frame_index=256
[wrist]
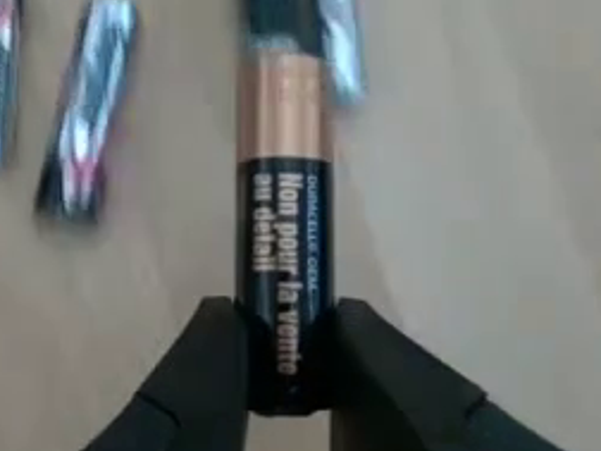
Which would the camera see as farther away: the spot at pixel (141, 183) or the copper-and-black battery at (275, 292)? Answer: the spot at pixel (141, 183)
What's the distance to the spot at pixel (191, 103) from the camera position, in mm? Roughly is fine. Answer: 176 mm
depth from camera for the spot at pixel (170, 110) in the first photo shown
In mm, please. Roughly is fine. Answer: 175 mm
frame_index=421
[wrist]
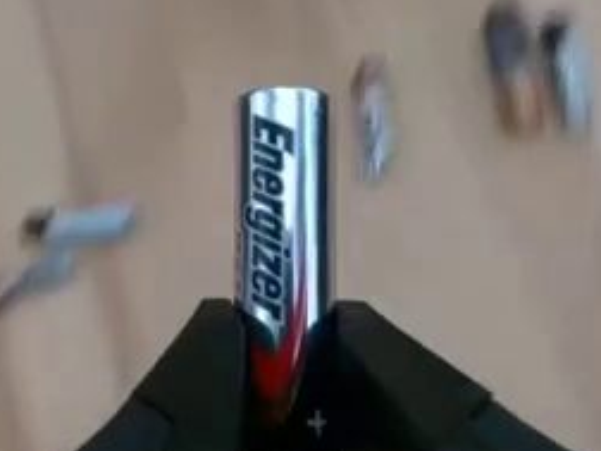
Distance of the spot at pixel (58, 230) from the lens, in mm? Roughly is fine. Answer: 293 mm
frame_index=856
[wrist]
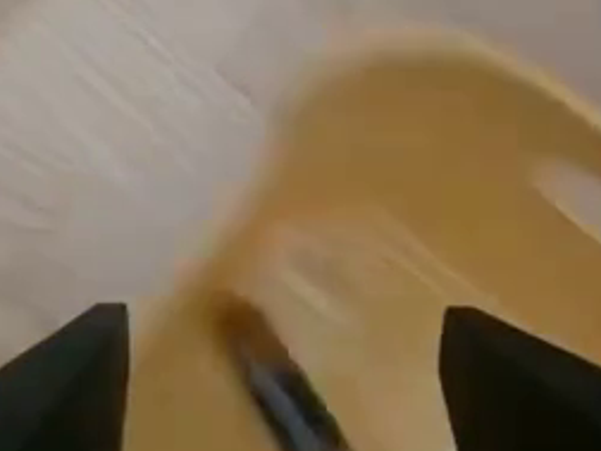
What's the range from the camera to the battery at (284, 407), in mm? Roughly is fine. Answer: 200 mm
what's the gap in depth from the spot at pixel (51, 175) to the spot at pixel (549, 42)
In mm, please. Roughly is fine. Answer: 34 mm
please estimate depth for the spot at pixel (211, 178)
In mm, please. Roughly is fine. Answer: 206 mm
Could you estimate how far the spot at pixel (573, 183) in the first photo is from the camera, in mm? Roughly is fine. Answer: 187 mm
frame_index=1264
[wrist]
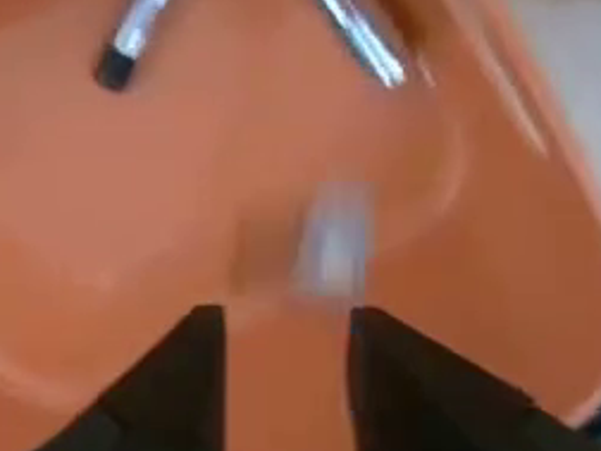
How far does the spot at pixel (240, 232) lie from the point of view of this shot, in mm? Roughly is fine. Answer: 231 mm
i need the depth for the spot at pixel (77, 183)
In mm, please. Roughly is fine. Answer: 222 mm
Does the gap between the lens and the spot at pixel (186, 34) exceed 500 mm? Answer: no
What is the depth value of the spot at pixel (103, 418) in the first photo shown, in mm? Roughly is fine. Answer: 163 mm
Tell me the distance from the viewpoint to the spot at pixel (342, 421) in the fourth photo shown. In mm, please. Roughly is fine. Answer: 198 mm
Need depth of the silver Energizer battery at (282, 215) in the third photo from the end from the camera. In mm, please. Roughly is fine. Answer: 100 mm
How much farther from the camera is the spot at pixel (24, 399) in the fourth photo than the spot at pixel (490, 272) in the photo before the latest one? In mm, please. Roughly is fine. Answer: 46 mm
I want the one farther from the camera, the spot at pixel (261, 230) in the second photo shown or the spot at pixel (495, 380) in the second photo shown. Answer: the spot at pixel (495, 380) in the second photo shown
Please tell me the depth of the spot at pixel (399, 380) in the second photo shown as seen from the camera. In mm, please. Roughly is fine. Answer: 82 mm
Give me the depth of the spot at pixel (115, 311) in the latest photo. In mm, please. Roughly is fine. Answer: 245 mm
